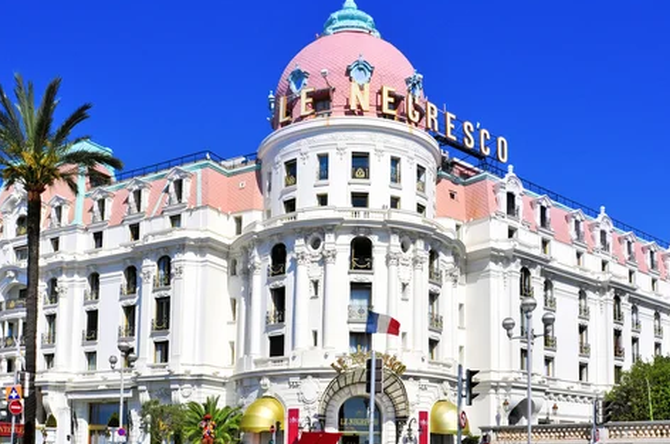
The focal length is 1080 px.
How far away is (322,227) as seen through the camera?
6732cm

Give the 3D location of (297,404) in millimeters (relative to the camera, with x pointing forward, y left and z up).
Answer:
(65375, 2272, -11057)

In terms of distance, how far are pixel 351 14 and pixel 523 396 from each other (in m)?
29.0

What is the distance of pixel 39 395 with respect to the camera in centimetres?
7633

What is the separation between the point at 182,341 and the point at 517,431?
29041 millimetres

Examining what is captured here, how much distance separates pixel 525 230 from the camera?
77.3 meters

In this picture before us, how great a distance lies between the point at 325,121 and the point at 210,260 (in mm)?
12709

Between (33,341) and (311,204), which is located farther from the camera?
(311,204)

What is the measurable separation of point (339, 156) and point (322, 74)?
6068 millimetres

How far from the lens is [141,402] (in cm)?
7160

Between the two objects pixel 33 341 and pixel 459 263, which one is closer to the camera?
pixel 33 341

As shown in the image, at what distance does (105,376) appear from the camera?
74.8 metres

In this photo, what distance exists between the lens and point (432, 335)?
69.9 m

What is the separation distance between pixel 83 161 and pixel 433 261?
2892 centimetres

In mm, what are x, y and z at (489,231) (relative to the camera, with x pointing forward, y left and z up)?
(74430, -10539, -679)

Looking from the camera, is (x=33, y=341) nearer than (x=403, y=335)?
Yes

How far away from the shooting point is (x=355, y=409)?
65.7 m

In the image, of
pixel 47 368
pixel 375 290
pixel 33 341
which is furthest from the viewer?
pixel 47 368

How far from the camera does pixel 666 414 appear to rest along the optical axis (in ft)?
216

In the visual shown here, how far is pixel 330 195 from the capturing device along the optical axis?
6832 centimetres

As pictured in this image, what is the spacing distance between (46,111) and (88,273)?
33294 millimetres

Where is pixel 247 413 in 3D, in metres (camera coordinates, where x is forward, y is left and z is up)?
(66.05, 5.33, -11.70)

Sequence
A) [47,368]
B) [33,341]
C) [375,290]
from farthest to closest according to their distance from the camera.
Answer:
[47,368]
[375,290]
[33,341]
